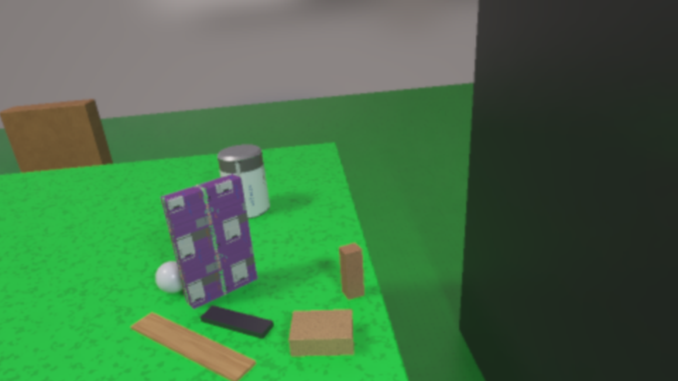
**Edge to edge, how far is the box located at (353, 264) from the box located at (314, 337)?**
~4.7 cm

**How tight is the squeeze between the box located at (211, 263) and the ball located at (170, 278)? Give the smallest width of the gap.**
~1.8 cm

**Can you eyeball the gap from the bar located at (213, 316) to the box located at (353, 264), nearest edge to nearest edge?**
~9.4 cm

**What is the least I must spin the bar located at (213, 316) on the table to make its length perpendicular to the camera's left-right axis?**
~65 deg

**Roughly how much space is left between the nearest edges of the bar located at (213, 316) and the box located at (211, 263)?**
~1.8 cm

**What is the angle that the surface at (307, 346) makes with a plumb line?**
~2 deg

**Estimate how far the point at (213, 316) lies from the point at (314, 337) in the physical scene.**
~13.4 cm

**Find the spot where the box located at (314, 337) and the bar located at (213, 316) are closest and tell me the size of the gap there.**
~2.5 cm

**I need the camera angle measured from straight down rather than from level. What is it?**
~68 deg

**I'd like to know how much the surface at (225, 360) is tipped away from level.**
~0 deg

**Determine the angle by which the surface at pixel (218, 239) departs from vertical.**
~0 deg

